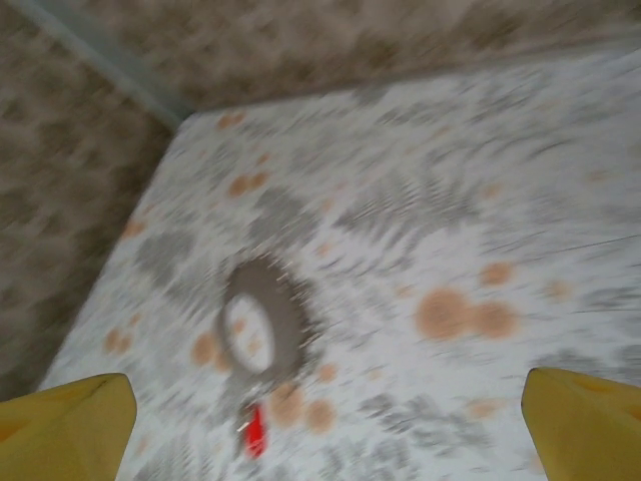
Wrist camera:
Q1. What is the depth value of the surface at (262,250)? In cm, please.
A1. 49.1 cm

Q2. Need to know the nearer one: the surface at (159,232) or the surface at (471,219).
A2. The surface at (471,219)

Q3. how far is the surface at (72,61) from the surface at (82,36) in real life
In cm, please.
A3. 4.7 cm

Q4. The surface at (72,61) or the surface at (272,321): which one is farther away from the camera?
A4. The surface at (72,61)

